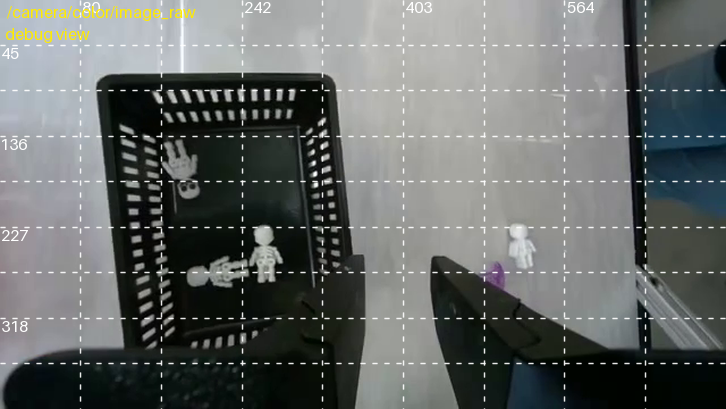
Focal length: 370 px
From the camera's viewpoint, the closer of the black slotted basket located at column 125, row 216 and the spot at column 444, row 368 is the black slotted basket located at column 125, row 216.
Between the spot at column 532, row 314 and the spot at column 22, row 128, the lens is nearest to the spot at column 532, row 314.
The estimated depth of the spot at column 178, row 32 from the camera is 9 in.
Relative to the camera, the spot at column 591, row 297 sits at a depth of 12 in.
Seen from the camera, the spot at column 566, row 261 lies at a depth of 12 in.
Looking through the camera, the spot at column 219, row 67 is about 9 in away.
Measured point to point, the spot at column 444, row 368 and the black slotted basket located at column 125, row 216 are 9 in apart.
